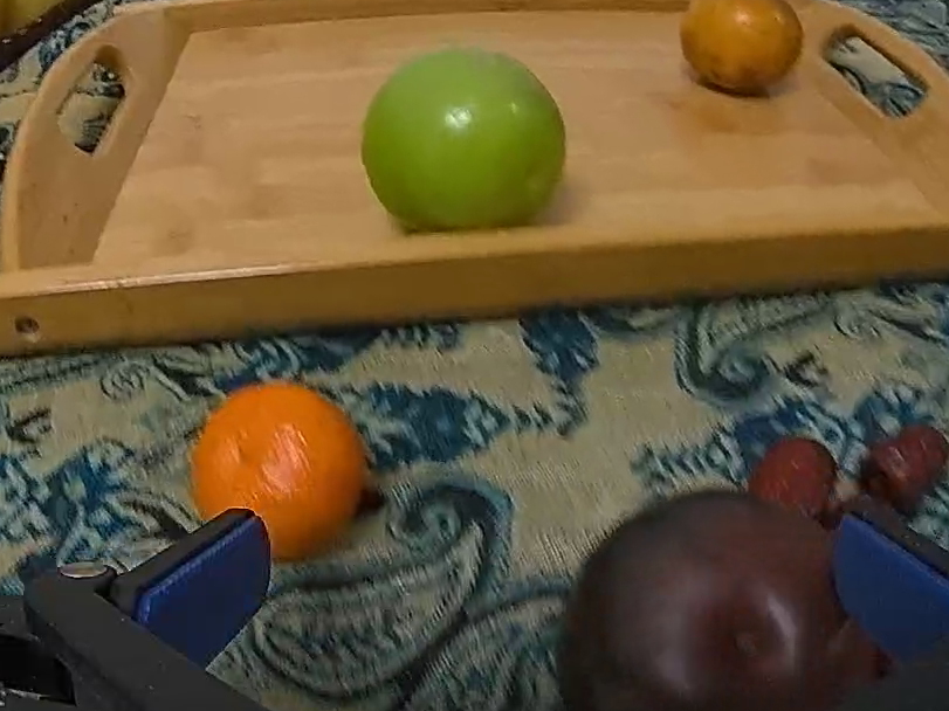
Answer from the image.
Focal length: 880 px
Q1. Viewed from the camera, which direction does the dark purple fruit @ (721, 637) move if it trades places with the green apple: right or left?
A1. left

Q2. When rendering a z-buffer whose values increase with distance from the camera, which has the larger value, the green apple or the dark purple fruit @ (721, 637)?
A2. the green apple

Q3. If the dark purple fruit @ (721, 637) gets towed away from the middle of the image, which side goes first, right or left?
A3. right

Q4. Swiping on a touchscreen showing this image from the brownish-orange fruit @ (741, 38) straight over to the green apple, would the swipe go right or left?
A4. left

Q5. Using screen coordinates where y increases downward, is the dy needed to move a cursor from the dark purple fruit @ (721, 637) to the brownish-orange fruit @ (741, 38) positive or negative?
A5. negative

